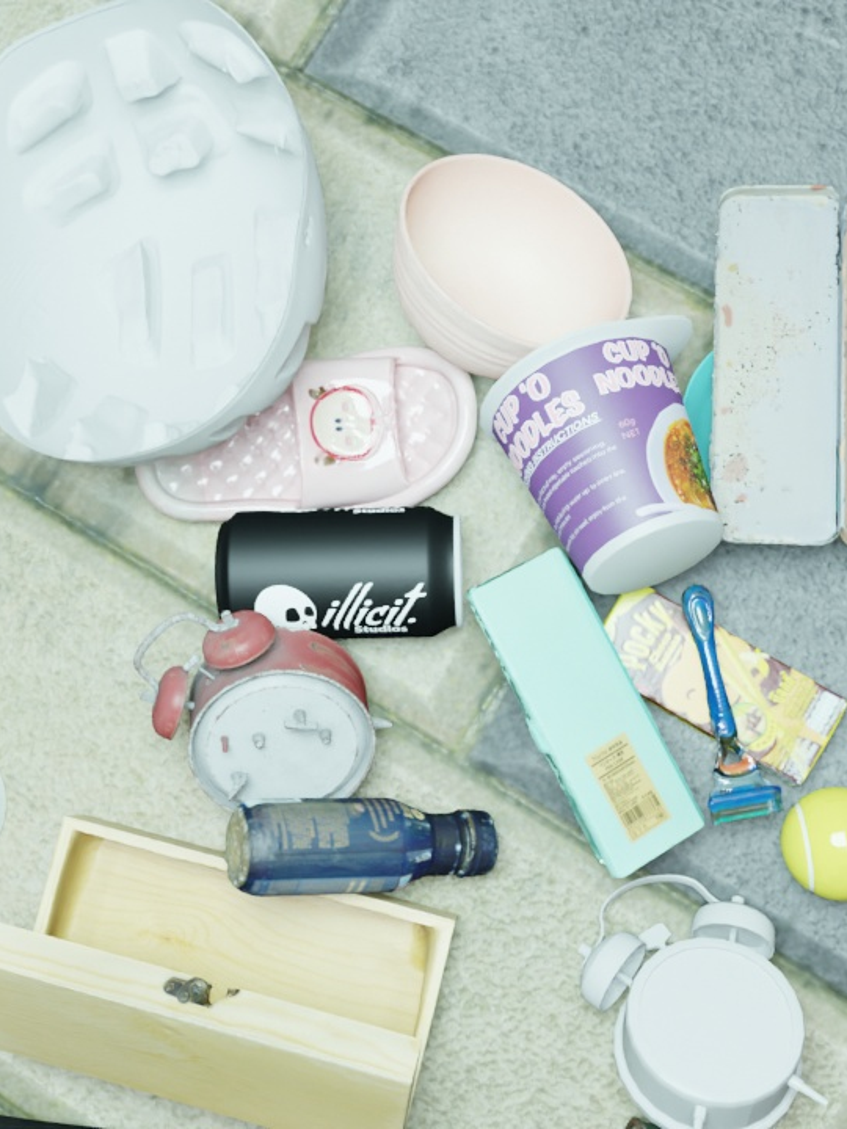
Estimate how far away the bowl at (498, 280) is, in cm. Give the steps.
Edge pixels: (393, 268), (630, 268)
True span across the view ≈ 14.5 cm
Apparent span = 630 − 393 = 237 px
Focal length ≈ 1440 px
Depth = focal length × true span / apparent span = 1440 × 14.5 / 237 = 88.1 cm
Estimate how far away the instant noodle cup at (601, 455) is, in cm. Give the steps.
Edge pixels: (578, 332), (618, 594)
True span across the view ≈ 15.3 cm
Apparent span = √((618 − 578)² + (594 − 332)²) = 265 px
Depth = focal length × true span / apparent span = 1440 × 15.3 / 265 = 83.1 cm
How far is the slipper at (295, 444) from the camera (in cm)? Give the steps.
Edge pixels: (139, 465), (476, 437)
True span across the view ≈ 21.3 cm
Apparent span = √((476 − 139)² + (465 − 437)²) = 338 px
Depth = focal length × true span / apparent span = 1440 × 21.3 / 338 = 90.7 cm
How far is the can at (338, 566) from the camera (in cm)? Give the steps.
Edge pixels: (214, 577), (460, 572)
True span across the view ≈ 15.0 cm
Apparent span = √((460 − 214)² + (577 − 572)²) = 246 px
Depth = focal length × true span / apparent span = 1440 × 15.0 / 246 = 87.8 cm
